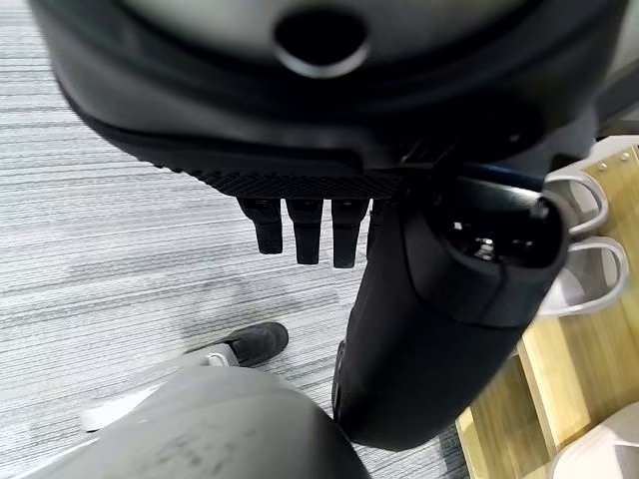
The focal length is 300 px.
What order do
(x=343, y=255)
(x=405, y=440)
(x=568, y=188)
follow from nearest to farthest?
(x=405, y=440), (x=343, y=255), (x=568, y=188)

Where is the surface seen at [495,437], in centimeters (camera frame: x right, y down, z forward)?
(28.3, 32.8, 53.6)

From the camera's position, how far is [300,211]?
0.137 metres

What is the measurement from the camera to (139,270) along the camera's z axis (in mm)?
488

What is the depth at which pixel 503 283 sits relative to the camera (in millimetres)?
46

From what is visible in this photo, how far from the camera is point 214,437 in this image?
0.239 feet

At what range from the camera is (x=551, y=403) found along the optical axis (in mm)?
350

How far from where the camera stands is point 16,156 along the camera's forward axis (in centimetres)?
46.2

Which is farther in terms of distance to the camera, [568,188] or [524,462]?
[524,462]

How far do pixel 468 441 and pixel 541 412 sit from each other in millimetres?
243

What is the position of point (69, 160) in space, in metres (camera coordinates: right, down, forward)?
(-0.425, -0.145, 0.483)

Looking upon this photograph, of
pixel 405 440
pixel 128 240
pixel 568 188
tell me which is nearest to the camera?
pixel 405 440

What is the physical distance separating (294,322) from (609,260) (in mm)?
454

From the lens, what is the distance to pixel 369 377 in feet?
0.225

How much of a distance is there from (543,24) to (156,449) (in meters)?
0.105

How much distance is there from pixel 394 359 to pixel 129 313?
0.539 m

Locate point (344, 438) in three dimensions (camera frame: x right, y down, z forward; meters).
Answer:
(0.003, 0.052, 0.085)

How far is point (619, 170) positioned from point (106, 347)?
0.752m

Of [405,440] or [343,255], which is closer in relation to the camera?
[405,440]

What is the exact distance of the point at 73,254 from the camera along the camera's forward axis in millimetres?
468

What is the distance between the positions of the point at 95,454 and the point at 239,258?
1.546 feet

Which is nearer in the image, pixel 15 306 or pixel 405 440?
pixel 405 440

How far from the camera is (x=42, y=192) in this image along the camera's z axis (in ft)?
1.532
